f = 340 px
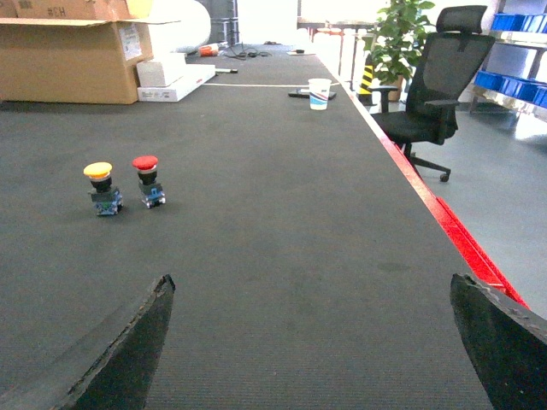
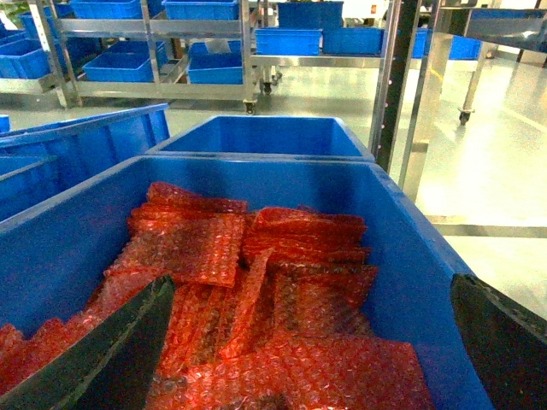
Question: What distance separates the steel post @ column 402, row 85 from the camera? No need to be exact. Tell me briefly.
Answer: The steel post @ column 402, row 85 sits about 28 inches away.

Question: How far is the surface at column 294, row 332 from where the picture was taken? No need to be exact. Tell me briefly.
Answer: The surface at column 294, row 332 sits about 12 inches away.

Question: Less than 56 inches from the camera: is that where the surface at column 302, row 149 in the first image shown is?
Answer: yes

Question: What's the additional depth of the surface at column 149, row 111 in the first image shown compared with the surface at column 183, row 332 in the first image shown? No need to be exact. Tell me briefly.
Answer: 28 inches.

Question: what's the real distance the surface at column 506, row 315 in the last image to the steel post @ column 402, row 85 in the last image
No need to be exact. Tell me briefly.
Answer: Straight line: 28 inches.

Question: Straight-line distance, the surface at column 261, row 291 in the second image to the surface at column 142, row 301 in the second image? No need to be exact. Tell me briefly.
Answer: approx 10 inches

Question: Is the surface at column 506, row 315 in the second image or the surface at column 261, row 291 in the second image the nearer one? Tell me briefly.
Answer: It's the surface at column 506, row 315 in the second image.

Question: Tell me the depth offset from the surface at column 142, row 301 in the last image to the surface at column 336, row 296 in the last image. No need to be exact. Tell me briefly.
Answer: It's 12 inches deeper.

